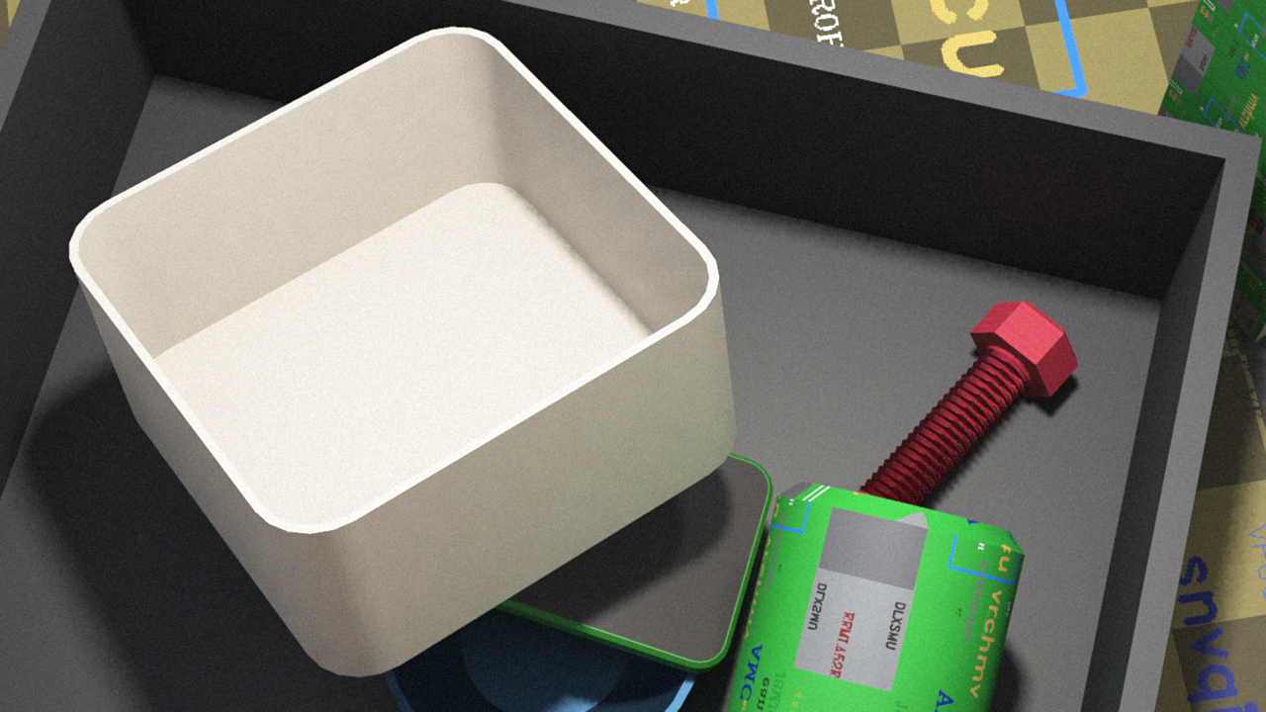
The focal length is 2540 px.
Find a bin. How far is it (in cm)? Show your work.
Pixel: (409, 342)
Endpoints: (179, 478), (647, 189)
Span in the image = √((647 − 179)² + (478 − 189)²) = 550 px
True span ≈ 17.3 cm
Depth = focal length × true span / span in the image = 2540 × 17.3 / 550 = 79.9 cm
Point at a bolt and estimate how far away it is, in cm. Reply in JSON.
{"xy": [978, 399], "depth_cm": 87.0}
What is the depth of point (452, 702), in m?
0.849
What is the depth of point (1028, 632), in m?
0.866
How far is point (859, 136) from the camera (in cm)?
85.1
